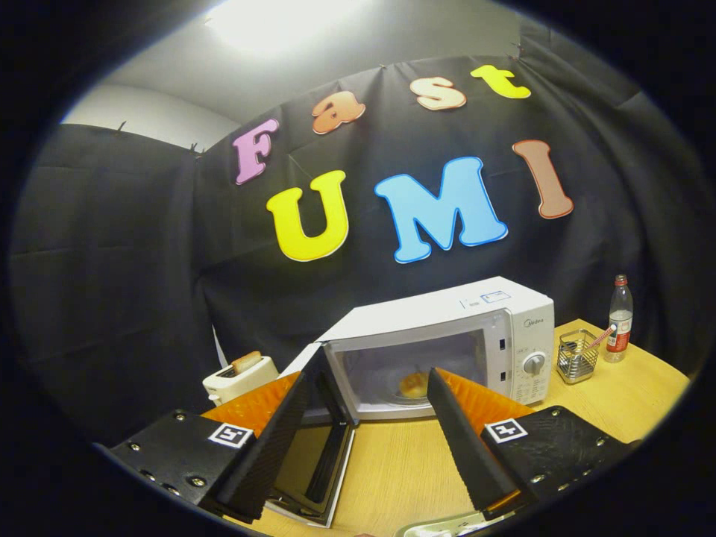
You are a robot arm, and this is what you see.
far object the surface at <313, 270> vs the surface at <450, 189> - the surface at <313, 270>
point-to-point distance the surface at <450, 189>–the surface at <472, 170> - 0.102 metres
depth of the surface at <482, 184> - 0.615 metres
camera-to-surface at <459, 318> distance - 0.328 metres
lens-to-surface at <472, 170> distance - 0.620 metres
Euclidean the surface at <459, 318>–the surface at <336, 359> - 0.218 metres
